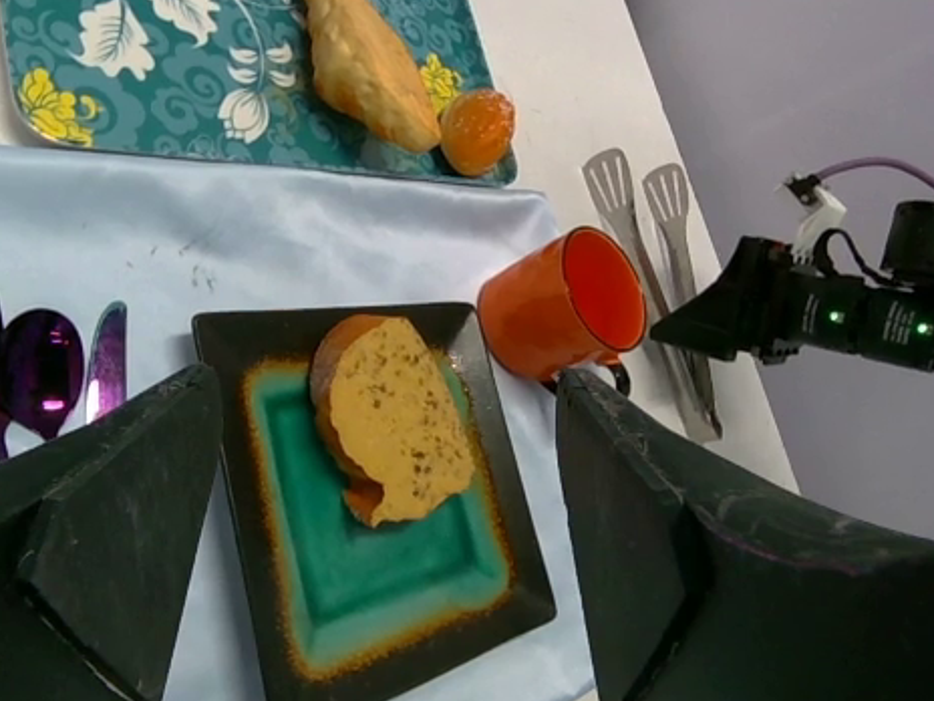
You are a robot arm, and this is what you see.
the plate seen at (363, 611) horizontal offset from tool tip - Left by 2.1 cm.
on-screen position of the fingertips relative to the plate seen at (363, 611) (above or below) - Above.
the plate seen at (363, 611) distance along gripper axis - 5.3 cm.
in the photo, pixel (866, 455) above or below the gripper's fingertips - Below.
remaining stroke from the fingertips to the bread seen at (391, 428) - 13.7 cm.
